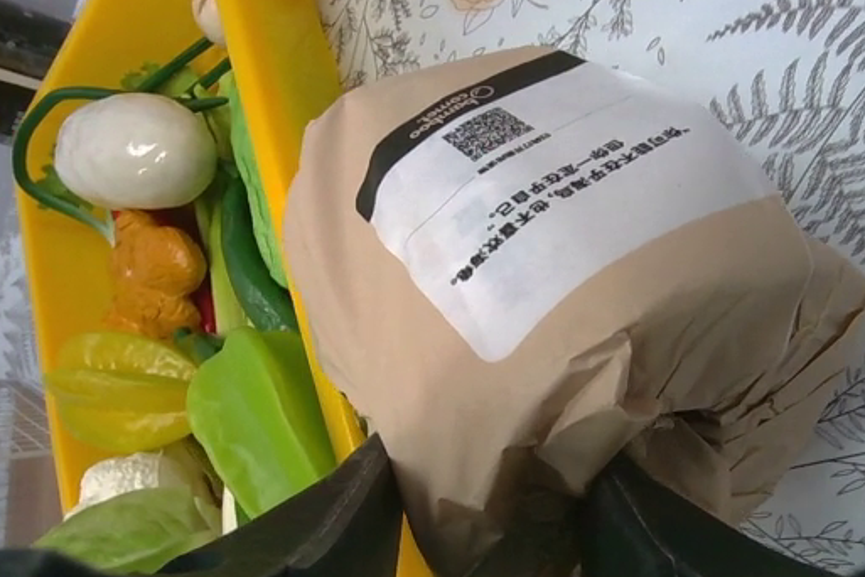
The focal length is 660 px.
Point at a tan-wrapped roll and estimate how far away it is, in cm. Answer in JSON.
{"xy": [660, 316], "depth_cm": 10.3}
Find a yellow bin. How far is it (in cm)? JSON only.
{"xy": [135, 21], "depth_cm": 34.9}
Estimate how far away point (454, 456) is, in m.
0.11
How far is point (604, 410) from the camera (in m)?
0.10
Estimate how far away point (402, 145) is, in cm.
13.3
